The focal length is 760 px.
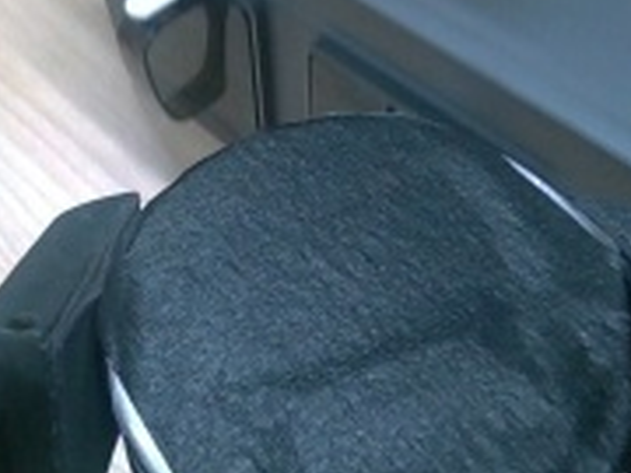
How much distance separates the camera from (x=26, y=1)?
1.488ft

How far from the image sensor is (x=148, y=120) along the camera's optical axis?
1.299 feet

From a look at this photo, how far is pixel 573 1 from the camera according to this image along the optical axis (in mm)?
254

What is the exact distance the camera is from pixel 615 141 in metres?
0.200

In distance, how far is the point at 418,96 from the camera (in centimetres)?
23.3

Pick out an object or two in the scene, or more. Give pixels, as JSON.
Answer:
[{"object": "black-capped jar", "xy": [366, 390]}]

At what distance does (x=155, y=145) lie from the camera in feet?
1.269

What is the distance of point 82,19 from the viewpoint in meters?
0.444

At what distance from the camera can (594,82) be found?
0.773 feet

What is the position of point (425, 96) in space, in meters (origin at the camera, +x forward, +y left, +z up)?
(0.233, -0.033, 0.043)
